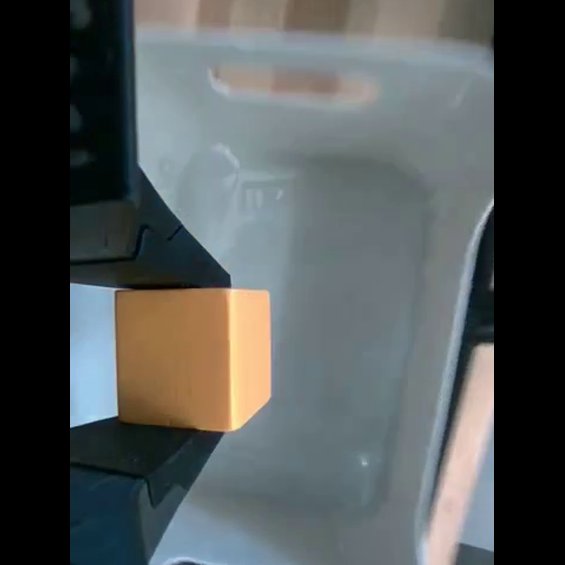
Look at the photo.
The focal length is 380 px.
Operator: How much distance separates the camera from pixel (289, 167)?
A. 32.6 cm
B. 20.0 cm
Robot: B
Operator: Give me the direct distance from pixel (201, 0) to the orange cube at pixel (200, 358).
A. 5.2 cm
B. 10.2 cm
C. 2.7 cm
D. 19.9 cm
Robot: D
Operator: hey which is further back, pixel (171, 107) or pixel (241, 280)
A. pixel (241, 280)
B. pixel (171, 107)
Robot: A
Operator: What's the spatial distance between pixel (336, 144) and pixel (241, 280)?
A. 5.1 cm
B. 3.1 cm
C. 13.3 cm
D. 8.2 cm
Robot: D
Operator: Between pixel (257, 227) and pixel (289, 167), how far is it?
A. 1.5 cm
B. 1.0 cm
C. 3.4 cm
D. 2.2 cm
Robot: C
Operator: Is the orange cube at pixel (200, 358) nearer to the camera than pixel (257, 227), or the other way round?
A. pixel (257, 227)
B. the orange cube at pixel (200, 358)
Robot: B
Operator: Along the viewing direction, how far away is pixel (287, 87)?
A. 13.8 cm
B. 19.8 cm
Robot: B
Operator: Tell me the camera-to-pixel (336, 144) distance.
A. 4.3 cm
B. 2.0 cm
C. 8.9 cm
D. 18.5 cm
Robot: D
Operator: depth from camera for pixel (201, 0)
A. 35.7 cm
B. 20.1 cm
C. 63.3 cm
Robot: B
